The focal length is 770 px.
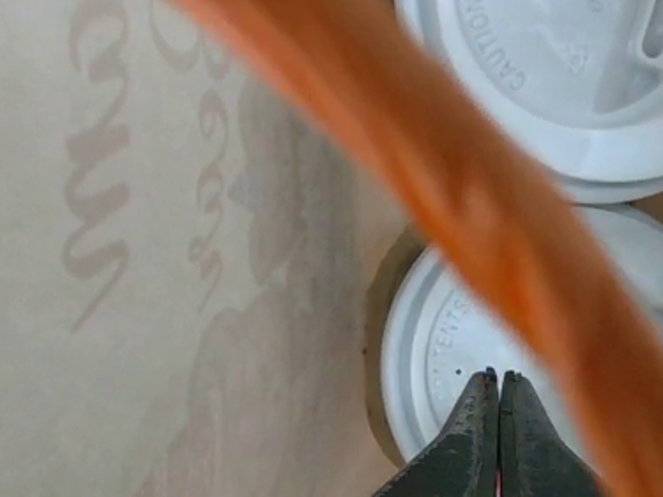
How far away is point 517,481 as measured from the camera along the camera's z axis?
88mm

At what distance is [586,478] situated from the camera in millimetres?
87

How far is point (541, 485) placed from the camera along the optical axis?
0.09 metres

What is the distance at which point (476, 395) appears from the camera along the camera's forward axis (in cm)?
12.2

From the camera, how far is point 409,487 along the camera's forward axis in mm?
88
